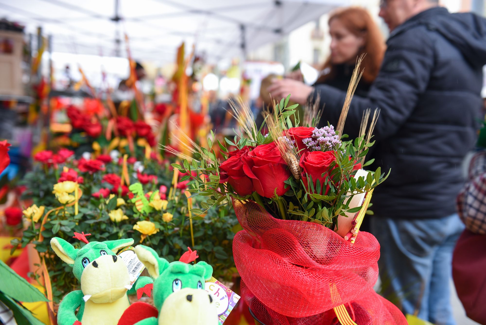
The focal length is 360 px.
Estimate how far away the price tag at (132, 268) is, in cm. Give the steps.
Opposite edges: (123, 248), (136, 280)
Actual size ~ 5.4 cm
Size in pixels = sqrt((136 - 123)**2 + (280 - 248)**2) = 35 px
Distance = focal length * actual size / size in pixels = 360 * 5.4 / 35 = 55.5 cm
